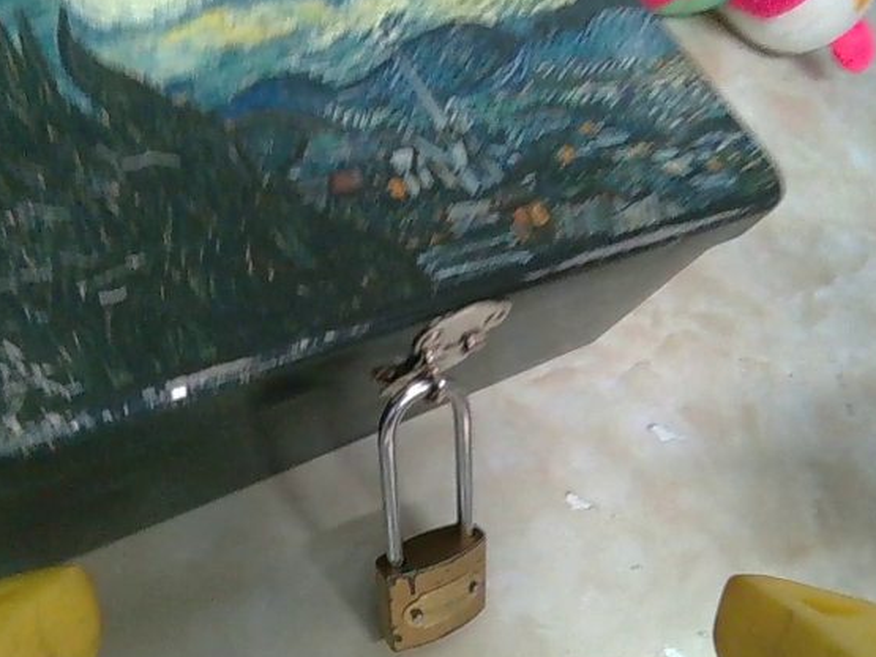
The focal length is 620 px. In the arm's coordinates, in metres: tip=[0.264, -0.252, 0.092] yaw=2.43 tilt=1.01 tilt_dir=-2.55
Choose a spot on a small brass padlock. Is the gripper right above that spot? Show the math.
Small brass padlock: pixel (430, 586)
Spot straight below the gripper: (289, 648)
Gap right in the image ≈ 0.029 m
Gap up in the image ≈ 0.014 m
Image right, in the arm's axes = (cos(yaw), sin(yaw)) = (cos(2.43), sin(2.43)) = (-0.757, 0.653)
Image up, in the arm's axes = (-sin(yaw), cos(yaw)) = (-0.653, -0.757)
Move = gap right × image right + gap up × image up = 0.029 × (-0.757, 0.653) + 0.014 × (-0.653, -0.757) = (-0.031, 0.008) m
Goal = tip + move = (0.264, -0.252) + (-0.031, 0.008) = (0.233, -0.244) m
Length of the move = √((-0.031)² + 0.008²) = 0.032 m
Lined up (within 0.02 m)? 0.032 ≥ 0.02, so no
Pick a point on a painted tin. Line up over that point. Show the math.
Painted tin: pixel (226, 199)
Spot straight below the gripper: (289, 648)
Gap right in the image ≈ -0.037 m
Gap up in the image ≈ 0.063 m
Image right, in the arm's axes = (cos(yaw), sin(yaw)) = (cos(2.43), sin(2.43)) = (-0.757, 0.653)
Image up, in the arm's axes = (-sin(yaw), cos(yaw)) = (-0.653, -0.757)
Move = gap right × image right + gap up × image up = -0.037 × (-0.757, 0.653) + 0.063 × (-0.653, -0.757) = (-0.013, -0.072) m
Goal = tip + move = (0.264, -0.252) + (-0.013, -0.072) = (0.251, -0.324) m
Length of the move = √((-0.013)² + (-0.072)²) = 0.073 m
Lined up already (within 0.02 m)? 0.073 ≥ 0.02, so no
